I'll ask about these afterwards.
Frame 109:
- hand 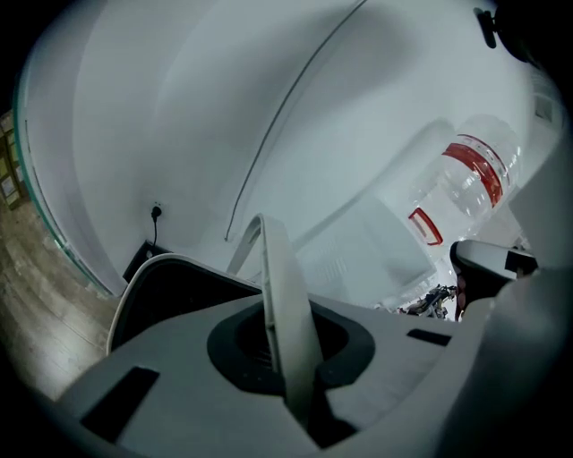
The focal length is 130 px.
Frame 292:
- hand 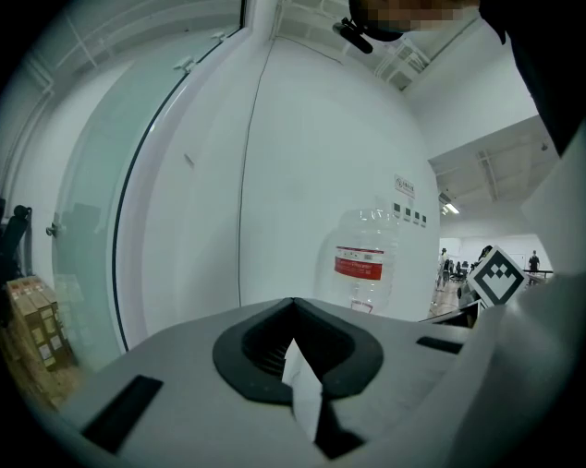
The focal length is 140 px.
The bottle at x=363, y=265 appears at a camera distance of 431 mm.
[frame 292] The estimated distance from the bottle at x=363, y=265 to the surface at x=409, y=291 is 800 mm.
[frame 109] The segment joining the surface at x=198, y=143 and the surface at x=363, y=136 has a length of 404 mm.
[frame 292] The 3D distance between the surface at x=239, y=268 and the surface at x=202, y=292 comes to 191 mm.
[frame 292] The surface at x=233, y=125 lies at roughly 552 mm from the camera.
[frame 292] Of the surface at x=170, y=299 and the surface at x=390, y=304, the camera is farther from the surface at x=390, y=304.
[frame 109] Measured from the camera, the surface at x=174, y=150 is 260 mm away.
